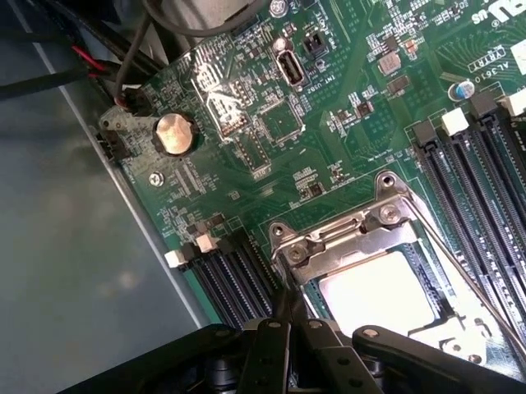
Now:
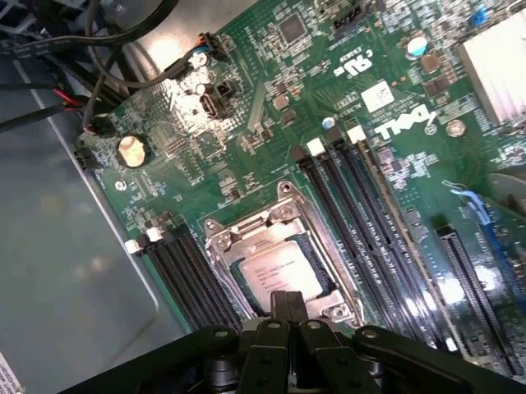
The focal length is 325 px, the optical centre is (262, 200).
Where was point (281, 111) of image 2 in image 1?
[389, 75]
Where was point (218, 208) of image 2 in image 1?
[289, 208]
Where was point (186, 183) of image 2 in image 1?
[247, 175]
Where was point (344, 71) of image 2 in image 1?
[488, 15]
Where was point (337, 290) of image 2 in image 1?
[455, 318]
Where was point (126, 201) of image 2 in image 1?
[163, 200]
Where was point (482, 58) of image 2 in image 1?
out of view
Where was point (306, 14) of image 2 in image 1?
out of view
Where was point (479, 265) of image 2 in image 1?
out of view
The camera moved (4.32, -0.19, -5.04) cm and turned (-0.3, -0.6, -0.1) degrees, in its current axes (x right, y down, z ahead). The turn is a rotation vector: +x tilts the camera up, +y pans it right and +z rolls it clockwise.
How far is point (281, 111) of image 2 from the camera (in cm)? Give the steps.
In image 1: (389, 75)
Lens distortion: small
Corrected for the turn = (389, 75) rotated by (0.3, 0.6, 0.1) degrees = (393, 73)
Shift in x = 393 - 281 = 112 px
Pixels from centre = 393 - 262 = 131 px
Depth = (focal length * move right - pixels from centre * move ahead) / shift = (325 * 4.32 - 131 * (-5.04)) / 112 = (1404 - (-660.24)) / 112 = 2064.24 / 112 = 18.4 cm
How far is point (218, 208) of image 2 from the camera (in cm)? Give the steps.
In image 1: (289, 208)
Lens distortion: small
Corrected for the turn = (289, 208) rotated by (0.3, 0.6, 0.1) degrees = (292, 206)
Shift in x = 292 - 218 = 74 px
Pixels from centre = 292 - 262 = 30 px
Depth = (focal length * move right - pixels from centre * move ahead) / shift = (325 * 4.32 - 30 * (-5.04)) / 74 = (1404 - (-151.2)) / 74 = 1555.2 / 74 = 21.0 cm
